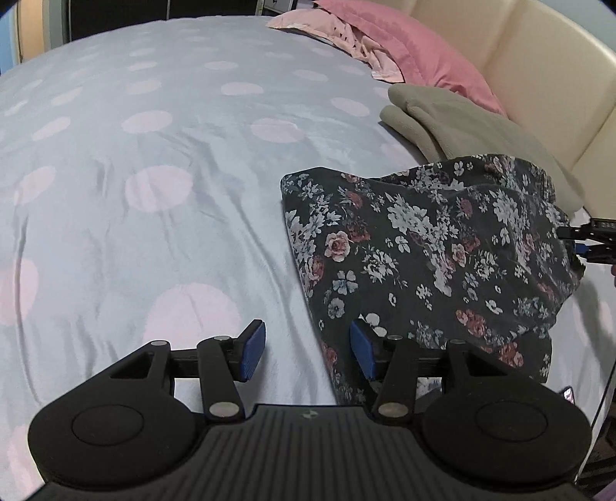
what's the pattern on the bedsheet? it has pale pinkish polka dots on a light grey-blue background.
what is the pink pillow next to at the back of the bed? it's next to the cream padded headboard.
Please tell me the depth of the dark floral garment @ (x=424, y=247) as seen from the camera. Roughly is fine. 8 inches
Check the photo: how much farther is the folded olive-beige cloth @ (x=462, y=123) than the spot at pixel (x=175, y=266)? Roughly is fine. 7 inches
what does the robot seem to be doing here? it looks like it's folding or handling a piece of clothing on a bed.
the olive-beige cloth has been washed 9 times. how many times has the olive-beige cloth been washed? 9 times
